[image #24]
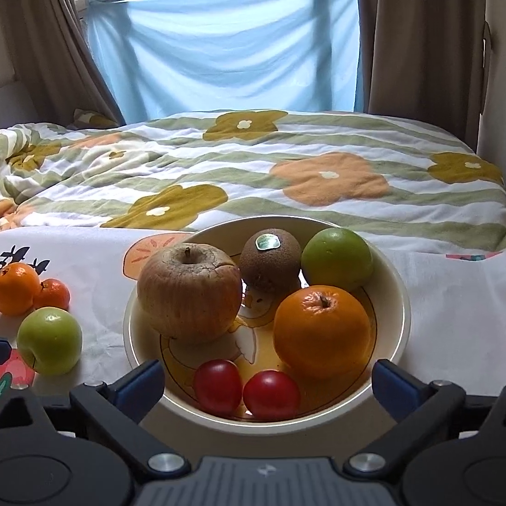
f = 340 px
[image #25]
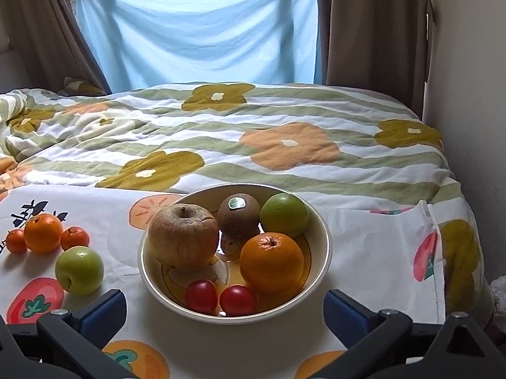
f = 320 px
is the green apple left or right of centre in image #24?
Left.
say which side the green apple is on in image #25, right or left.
Left.
